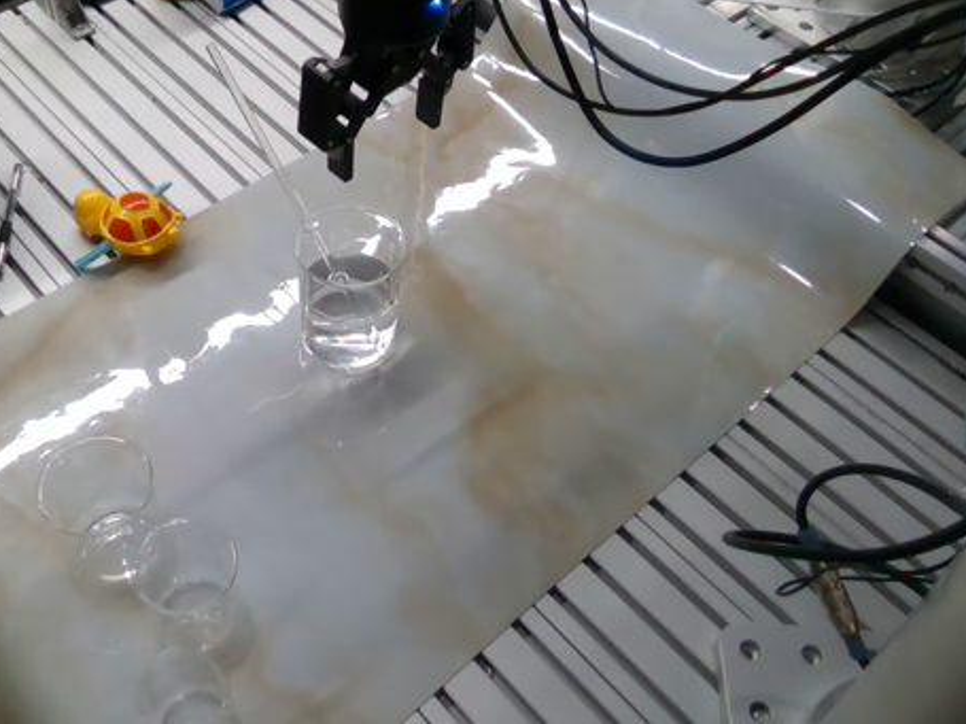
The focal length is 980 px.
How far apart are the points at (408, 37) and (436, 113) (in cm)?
12.4
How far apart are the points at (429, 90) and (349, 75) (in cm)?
8.2
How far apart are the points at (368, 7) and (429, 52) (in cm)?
7.5
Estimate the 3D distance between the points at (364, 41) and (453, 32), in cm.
10.2
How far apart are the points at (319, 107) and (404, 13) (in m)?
0.083
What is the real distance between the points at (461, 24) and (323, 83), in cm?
12.5
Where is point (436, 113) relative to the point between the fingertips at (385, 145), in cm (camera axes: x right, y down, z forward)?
3.9, -2.5, 0.3
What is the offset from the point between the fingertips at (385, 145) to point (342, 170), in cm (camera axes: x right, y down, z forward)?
-3.2, 2.4, -3.0
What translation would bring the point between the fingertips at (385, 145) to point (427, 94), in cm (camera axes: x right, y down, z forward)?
3.2, -3.8, -0.1
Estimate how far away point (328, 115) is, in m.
0.655
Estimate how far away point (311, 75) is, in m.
0.645
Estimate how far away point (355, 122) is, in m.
0.680
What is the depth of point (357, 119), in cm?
68.0
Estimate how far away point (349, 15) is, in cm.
63.3
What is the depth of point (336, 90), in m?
0.644
